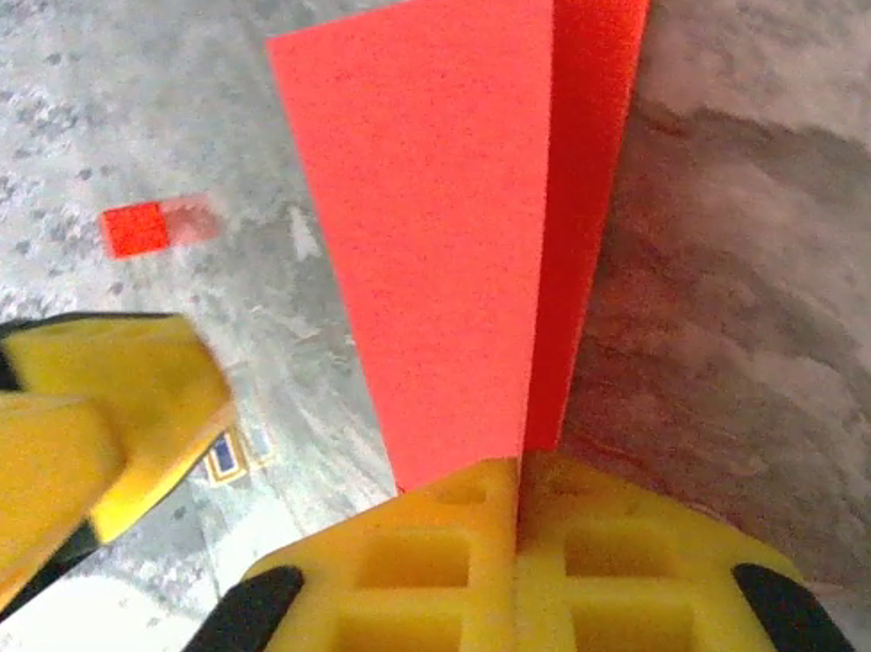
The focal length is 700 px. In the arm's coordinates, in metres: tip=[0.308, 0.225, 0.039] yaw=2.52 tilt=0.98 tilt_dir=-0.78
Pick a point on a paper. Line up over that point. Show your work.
Paper: pixel (458, 114)
Spot straight below the gripper: (640, 432)
Gap right in the picture ≈ -0.031 m
Gap up in the picture ≈ 0.045 m
Picture right, in the arm's axes = (cos(yaw), sin(yaw)) = (cos(2.52), sin(2.52)) = (-0.813, 0.582)
Picture up, in the arm's axes = (-sin(yaw), cos(yaw)) = (-0.582, -0.813)
Move = gap right * picture right + gap up * picture up = -0.031 * (-0.813, 0.582) + 0.045 * (-0.582, -0.813) = (-0.001, -0.055) m
New position = tip + move = (0.308, 0.225) + (-0.001, -0.055) = (0.307, 0.170) m
Length of the move = sqrt((-0.001)^2 + (-0.055)^2) = 0.055 m
Lined up to begin with (within 0.02 m)? 0.055 >= 0.02, so no
